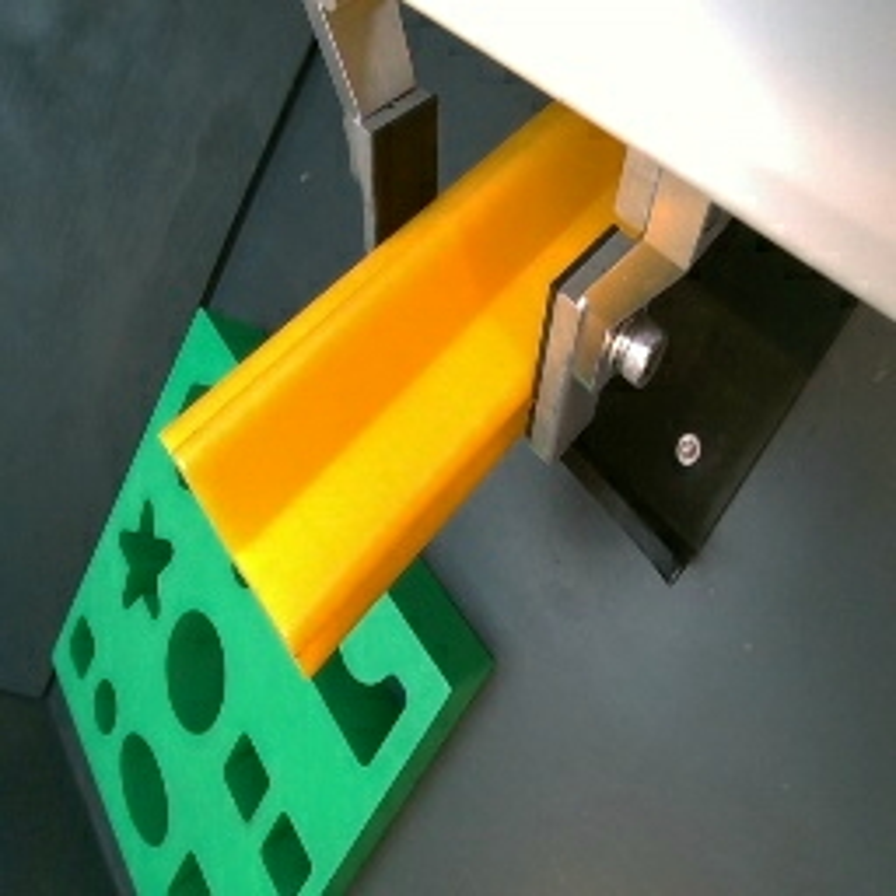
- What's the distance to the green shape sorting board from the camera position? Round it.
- I'd say 0.30 metres.
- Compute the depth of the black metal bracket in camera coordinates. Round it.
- 0.23 metres.
